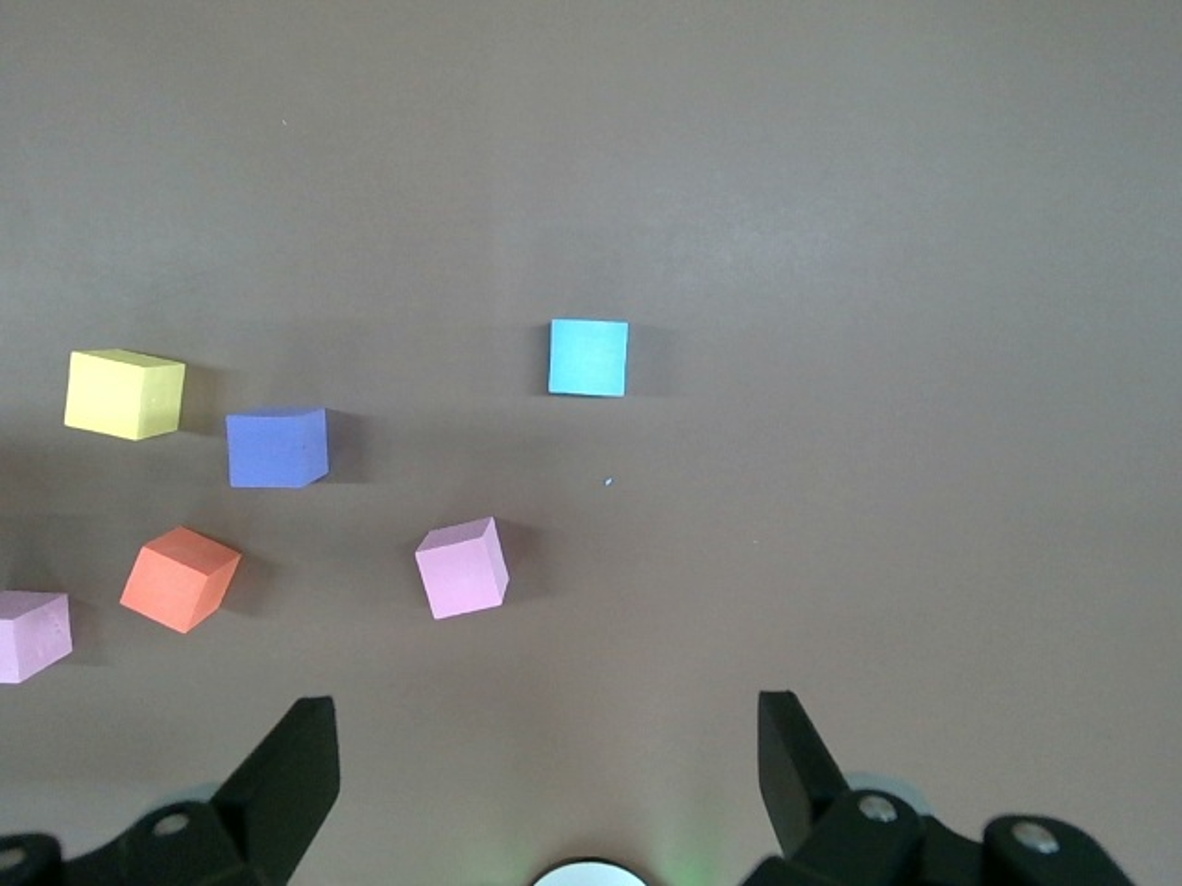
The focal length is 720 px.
[request] In pixel coordinates where y counts downward from the top row, which of the block at (120,392) or the small matte purple foam cube at (462,562) has the smaller y value?
Options: the block | the small matte purple foam cube
[reply] the block
[request] With the camera turned upside down around its lens axis, which side of the block at (120,392) would the small matte purple foam cube at (462,562) be on, right or left?
Options: right | left
[reply] left
[request] Suppose the robot spins its wrist half a turn around the camera's viewing axis. Would the block at (120,392) then appear left or right of the small matte purple foam cube at (462,562)?
Options: right | left
[reply] right
